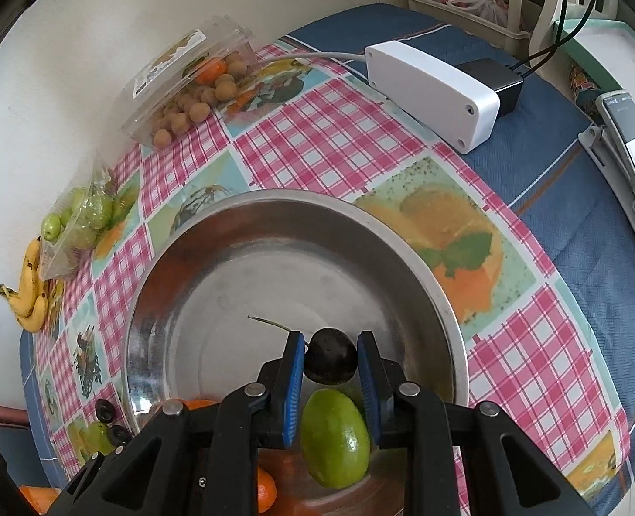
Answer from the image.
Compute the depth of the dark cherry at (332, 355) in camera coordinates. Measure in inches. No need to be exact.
It's about 5 in away.

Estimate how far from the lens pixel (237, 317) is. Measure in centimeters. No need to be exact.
17 cm or so.

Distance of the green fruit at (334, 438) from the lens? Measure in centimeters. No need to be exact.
Approximately 10 cm.

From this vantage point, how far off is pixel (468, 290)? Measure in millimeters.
It's 135 mm away.

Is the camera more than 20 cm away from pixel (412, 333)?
No.

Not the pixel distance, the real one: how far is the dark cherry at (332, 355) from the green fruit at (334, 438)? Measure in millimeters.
Around 42 mm, point to point.

